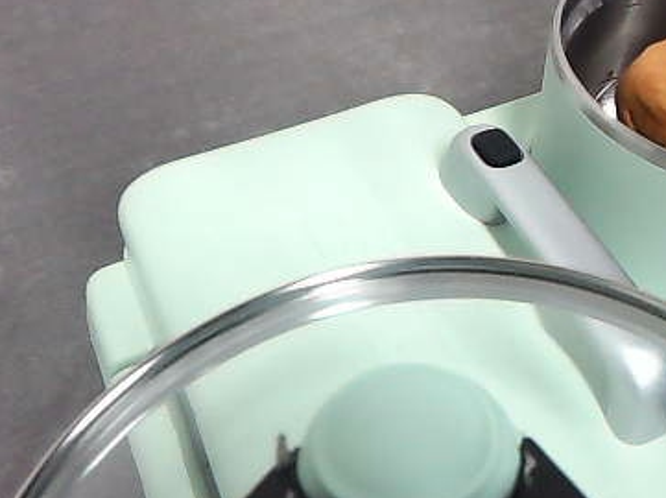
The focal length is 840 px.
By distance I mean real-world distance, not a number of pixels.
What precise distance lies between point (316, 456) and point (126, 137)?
437 millimetres

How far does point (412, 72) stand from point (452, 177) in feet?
0.699

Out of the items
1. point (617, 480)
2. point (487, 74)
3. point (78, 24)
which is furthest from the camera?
point (78, 24)

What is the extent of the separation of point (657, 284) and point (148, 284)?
212 millimetres

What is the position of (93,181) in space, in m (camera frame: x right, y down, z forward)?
(-0.136, -0.038, 0.497)

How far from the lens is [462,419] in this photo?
0.364 feet

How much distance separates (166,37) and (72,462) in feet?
1.503

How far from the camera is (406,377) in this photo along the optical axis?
0.118m

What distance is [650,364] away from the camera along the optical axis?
0.881 feet

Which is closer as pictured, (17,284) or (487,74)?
(17,284)

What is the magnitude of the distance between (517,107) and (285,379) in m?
0.217

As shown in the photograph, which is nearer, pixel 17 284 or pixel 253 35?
pixel 17 284

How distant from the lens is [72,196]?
0.490 meters

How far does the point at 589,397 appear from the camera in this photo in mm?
297

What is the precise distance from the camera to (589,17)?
1.222 feet

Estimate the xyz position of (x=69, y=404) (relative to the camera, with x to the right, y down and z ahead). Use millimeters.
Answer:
(-123, 73, 405)

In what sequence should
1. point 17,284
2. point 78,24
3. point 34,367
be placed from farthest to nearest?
point 78,24 → point 17,284 → point 34,367

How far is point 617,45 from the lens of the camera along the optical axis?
1.263 ft

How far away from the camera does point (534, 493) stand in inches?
3.85

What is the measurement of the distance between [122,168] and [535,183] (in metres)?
0.274

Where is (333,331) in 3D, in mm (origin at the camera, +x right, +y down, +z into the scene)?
(0, 32, 322)

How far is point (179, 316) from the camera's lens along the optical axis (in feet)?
1.084

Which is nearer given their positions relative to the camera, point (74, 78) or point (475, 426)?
point (475, 426)
